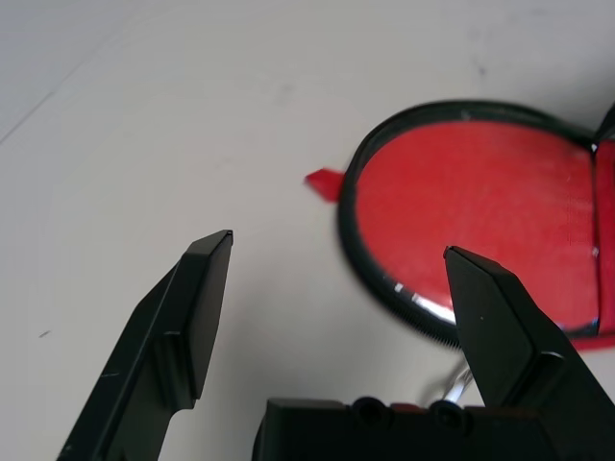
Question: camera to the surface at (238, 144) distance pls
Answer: 0.301 m, roughly.

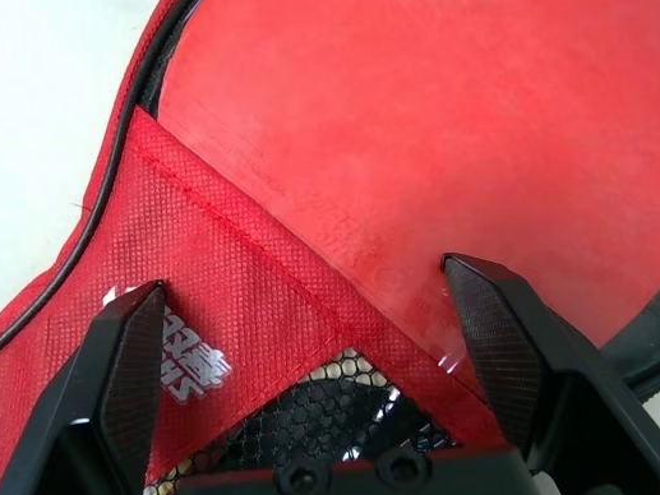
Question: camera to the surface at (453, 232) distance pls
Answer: 0.145 m, roughly.

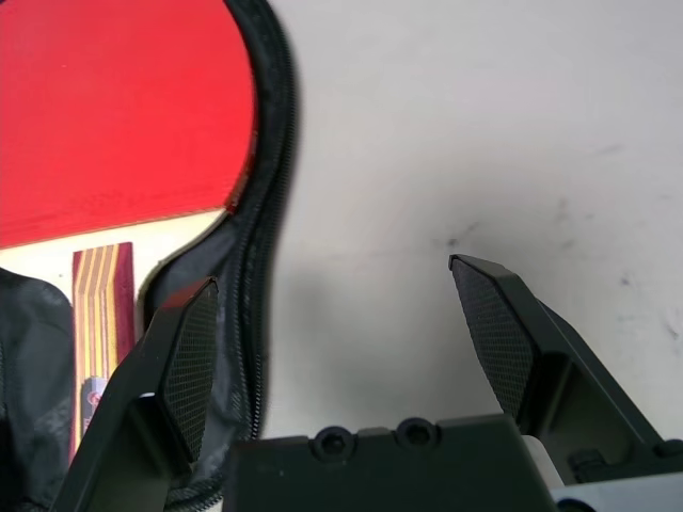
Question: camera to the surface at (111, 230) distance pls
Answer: 0.191 m, roughly.

